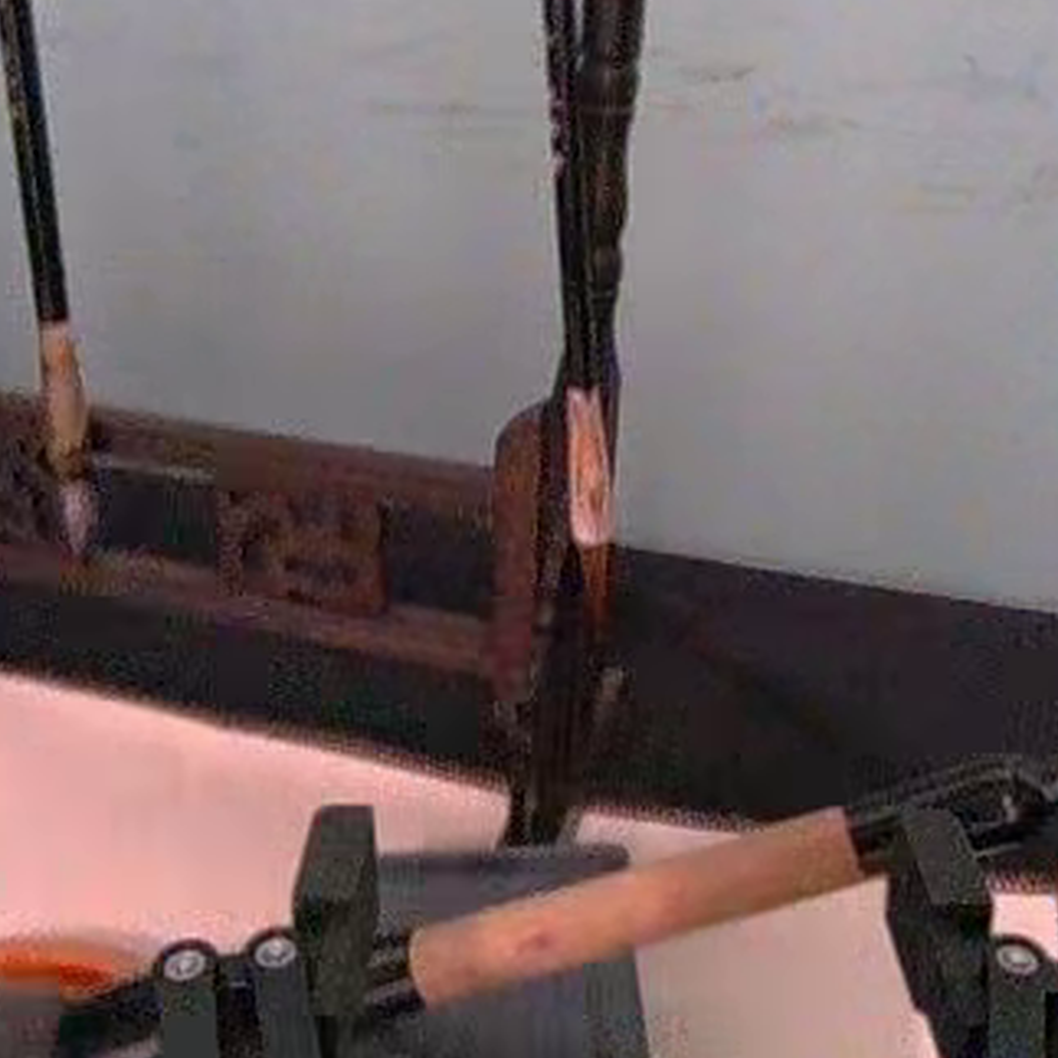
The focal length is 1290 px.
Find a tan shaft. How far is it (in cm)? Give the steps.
Pixel: (551, 931)
Opposite edges: (410, 973), (850, 844)
Size in pixels = √((850 − 410)² + (973 − 844)²) = 459 px
Real size ≈ 8.1 cm
Distance = focal length × real size / size in pixels = 1290 × 8.1 / 459 = 22.8 cm
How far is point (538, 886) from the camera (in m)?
0.27
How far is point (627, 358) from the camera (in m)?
0.48
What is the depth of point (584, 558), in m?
0.31
